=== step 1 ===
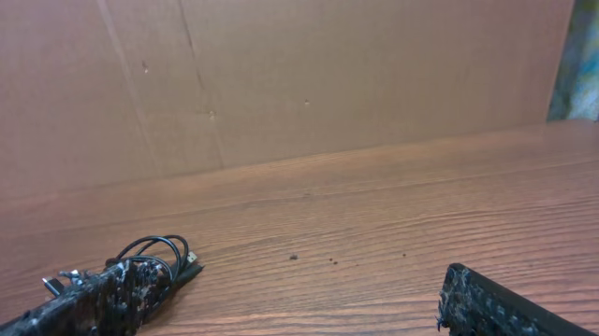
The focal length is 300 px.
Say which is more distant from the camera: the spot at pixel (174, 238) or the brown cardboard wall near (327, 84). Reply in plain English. Comparing how far the spot at pixel (174, 238) and the brown cardboard wall near (327, 84) are from the camera, the farther is the brown cardboard wall near (327, 84).
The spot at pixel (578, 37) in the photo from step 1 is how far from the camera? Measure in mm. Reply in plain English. The camera is separated from the spot at pixel (578, 37) in the photo from step 1 by 550 millimetres.
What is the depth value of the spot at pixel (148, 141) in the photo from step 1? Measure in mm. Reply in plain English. The distance from the camera to the spot at pixel (148, 141) in the photo from step 1 comes out to 632 millimetres.
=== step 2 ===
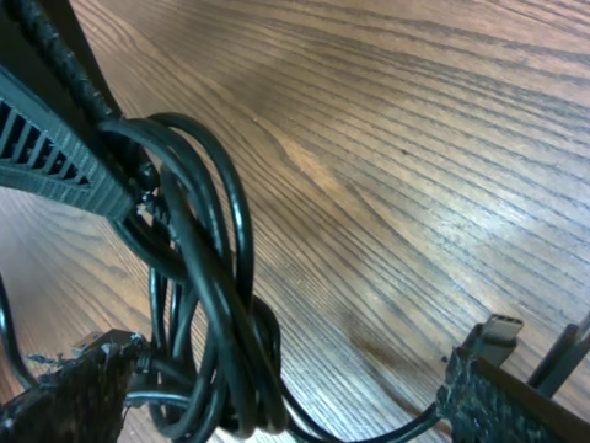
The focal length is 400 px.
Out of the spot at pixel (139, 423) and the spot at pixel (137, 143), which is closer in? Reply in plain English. Between the spot at pixel (137, 143) and the spot at pixel (139, 423), the nearer to the camera turns out to be the spot at pixel (137, 143).
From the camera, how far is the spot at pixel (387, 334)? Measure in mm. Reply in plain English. From the viewpoint of this photo, the spot at pixel (387, 334) is 217 millimetres away.
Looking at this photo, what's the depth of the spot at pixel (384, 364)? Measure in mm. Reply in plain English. From the lens, the spot at pixel (384, 364) is about 216 millimetres away.
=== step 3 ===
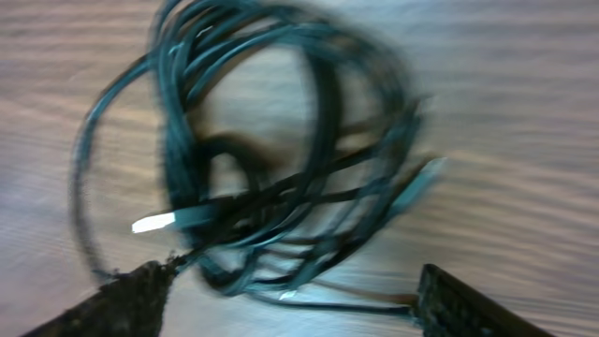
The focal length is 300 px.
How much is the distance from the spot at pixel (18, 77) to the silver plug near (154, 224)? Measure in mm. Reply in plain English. The estimated distance from the silver plug near (154, 224) to the spot at pixel (18, 77) is 110 millimetres.
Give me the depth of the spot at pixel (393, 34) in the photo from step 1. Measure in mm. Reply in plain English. From the lens, the spot at pixel (393, 34) in the photo from step 1 is about 547 millimetres away.
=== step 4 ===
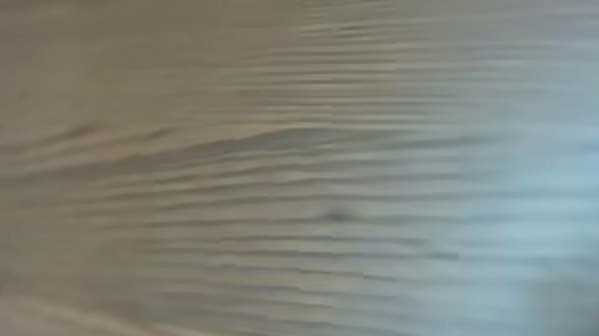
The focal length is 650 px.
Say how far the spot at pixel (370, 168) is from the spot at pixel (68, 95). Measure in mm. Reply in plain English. In the real scene, the spot at pixel (370, 168) and the spot at pixel (68, 95) are separated by 230 millimetres, point to point.
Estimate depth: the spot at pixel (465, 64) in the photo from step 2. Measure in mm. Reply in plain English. The spot at pixel (465, 64) in the photo from step 2 lies at roughly 216 millimetres from the camera.
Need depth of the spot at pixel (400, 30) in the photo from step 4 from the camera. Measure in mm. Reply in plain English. The depth of the spot at pixel (400, 30) in the photo from step 4 is 331 millimetres.
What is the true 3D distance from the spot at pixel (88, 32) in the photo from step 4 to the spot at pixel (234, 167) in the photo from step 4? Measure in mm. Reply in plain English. The real-world distance between the spot at pixel (88, 32) in the photo from step 4 and the spot at pixel (234, 167) in the photo from step 4 is approximately 152 millimetres.
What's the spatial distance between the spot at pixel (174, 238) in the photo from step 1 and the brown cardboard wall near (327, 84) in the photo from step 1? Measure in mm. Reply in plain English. From the spot at pixel (174, 238) in the photo from step 1 to the brown cardboard wall near (327, 84) in the photo from step 1 it is 383 millimetres.
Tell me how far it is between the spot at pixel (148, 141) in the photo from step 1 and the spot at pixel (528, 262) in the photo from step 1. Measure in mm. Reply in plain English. The segment joining the spot at pixel (148, 141) in the photo from step 1 and the spot at pixel (528, 262) in the photo from step 1 has a length of 655 millimetres.
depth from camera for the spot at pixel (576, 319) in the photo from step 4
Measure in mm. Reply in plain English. Relative to the camera, the spot at pixel (576, 319) in the photo from step 4 sits at a depth of 277 millimetres.
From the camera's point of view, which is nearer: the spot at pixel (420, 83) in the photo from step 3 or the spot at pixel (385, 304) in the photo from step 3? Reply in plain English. Between the spot at pixel (420, 83) in the photo from step 3 and the spot at pixel (385, 304) in the photo from step 3, the one that comes first in depth is the spot at pixel (420, 83) in the photo from step 3.
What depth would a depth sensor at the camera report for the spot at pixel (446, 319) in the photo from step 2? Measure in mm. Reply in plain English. The spot at pixel (446, 319) in the photo from step 2 has a depth from the camera of 204 millimetres.
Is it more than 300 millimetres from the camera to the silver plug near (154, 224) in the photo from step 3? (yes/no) No.
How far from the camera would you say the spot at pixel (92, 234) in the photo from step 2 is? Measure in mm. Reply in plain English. The z-distance from the camera to the spot at pixel (92, 234) in the photo from step 2 is 349 millimetres.
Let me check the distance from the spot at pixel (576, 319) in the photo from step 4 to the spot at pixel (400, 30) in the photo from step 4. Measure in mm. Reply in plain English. The spot at pixel (576, 319) in the photo from step 4 and the spot at pixel (400, 30) in the photo from step 4 are 162 millimetres apart.
